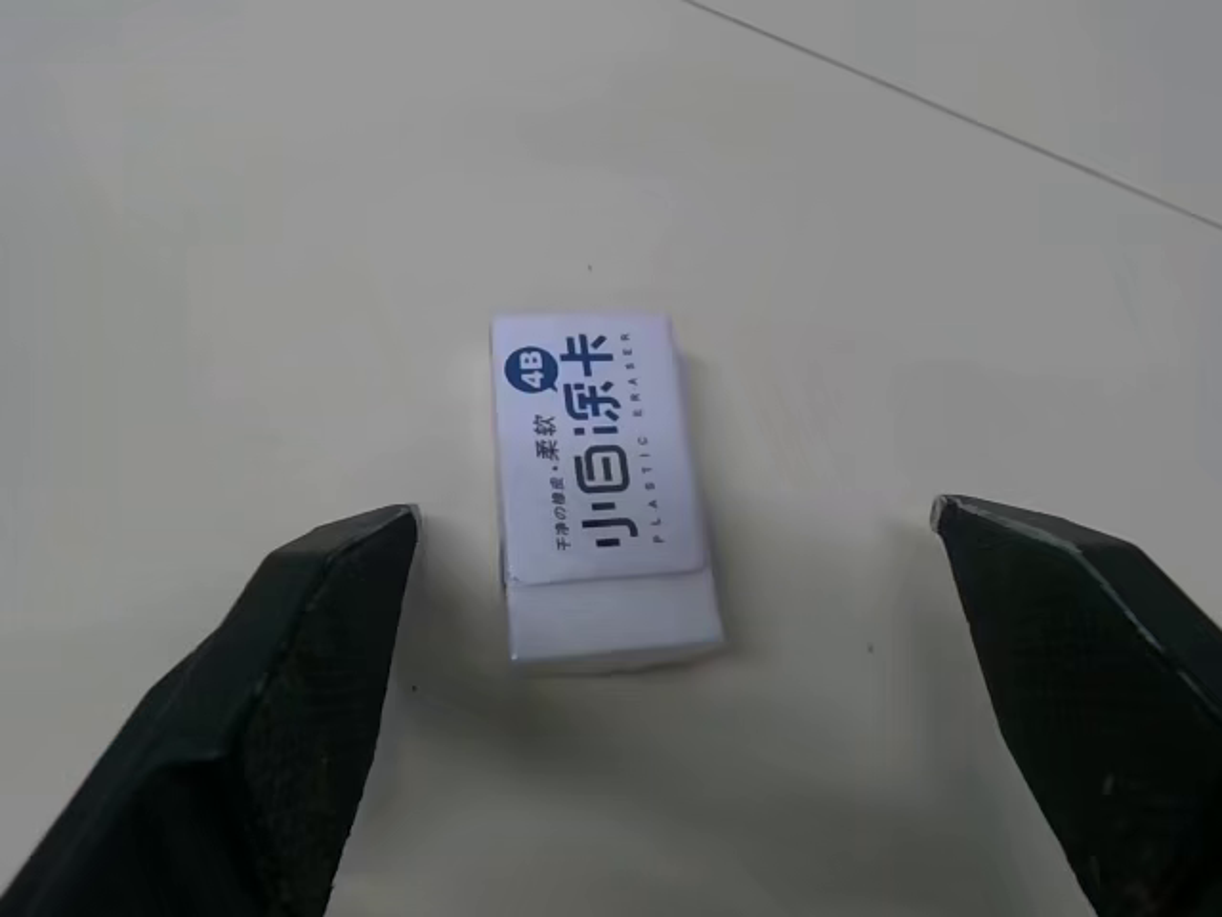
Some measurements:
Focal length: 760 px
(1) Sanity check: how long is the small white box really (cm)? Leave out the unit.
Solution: 5.3
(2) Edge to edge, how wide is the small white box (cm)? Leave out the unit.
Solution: 2.7
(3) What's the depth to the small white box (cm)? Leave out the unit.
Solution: 10.0
